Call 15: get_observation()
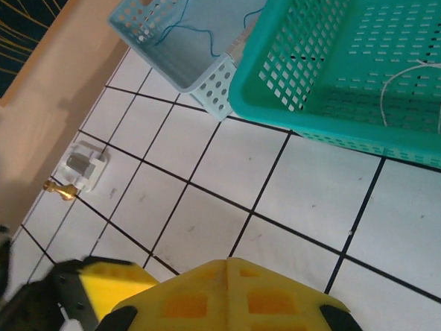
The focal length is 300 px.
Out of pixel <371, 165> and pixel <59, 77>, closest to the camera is pixel <371, 165>.
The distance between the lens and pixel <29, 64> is 533 millimetres.
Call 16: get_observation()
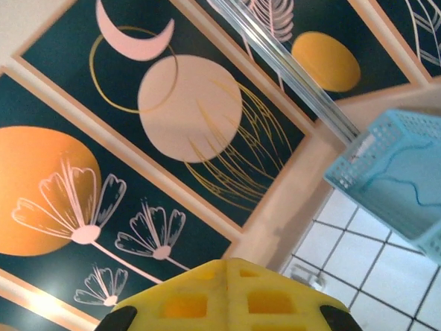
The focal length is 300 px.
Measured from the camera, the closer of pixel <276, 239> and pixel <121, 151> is pixel <121, 151>.
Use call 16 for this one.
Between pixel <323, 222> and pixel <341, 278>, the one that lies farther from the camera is pixel <323, 222>.
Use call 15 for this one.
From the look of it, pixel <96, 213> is 441 millimetres from the camera.
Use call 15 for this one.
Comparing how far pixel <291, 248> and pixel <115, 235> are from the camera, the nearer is pixel <291, 248>.
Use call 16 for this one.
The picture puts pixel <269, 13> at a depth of 668 millimetres.
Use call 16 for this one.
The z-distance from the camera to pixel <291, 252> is 721 millimetres.
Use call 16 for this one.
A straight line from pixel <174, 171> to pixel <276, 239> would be 330 millimetres long.
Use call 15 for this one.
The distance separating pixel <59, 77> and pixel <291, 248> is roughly 547 millimetres.
